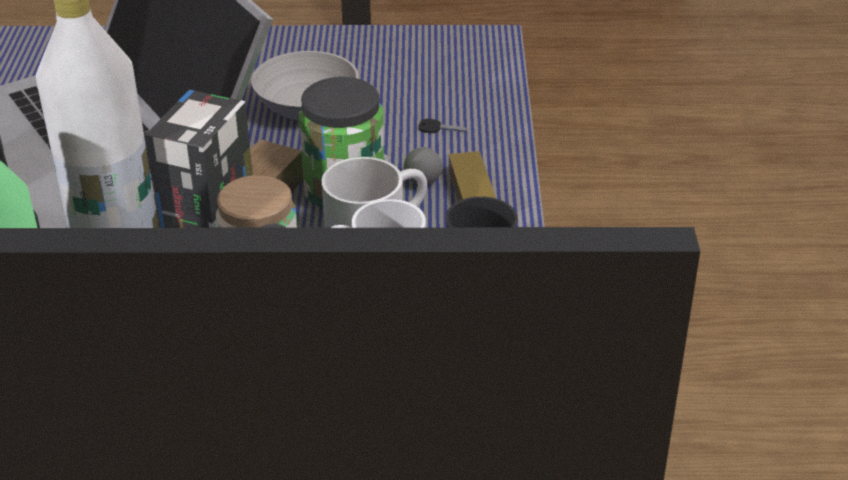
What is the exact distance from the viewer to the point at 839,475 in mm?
2231

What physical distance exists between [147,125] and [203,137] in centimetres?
30.4

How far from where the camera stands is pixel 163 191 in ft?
4.309

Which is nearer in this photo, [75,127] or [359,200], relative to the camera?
[75,127]

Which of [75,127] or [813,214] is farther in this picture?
[813,214]

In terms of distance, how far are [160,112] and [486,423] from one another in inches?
36.45

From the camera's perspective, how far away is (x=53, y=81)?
1188 millimetres

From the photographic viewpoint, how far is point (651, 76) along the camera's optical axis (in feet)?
10.707

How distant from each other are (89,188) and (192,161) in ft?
0.329

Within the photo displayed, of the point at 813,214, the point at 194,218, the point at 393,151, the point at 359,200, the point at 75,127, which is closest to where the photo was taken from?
the point at 75,127

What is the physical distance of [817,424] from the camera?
7.629ft

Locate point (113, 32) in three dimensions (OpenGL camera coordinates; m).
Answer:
(-0.388, 0.259, -1.647)

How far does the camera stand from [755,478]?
2227 mm

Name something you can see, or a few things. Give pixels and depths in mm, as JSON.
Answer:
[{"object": "ball", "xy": [424, 163], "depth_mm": 1445}, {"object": "jar", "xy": [338, 128], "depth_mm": 1366}]

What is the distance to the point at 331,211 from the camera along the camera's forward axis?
133.9 cm

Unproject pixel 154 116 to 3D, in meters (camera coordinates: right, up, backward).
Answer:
(-0.319, 0.146, -1.559)

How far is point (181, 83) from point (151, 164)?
24.6cm

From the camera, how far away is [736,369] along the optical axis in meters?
2.436
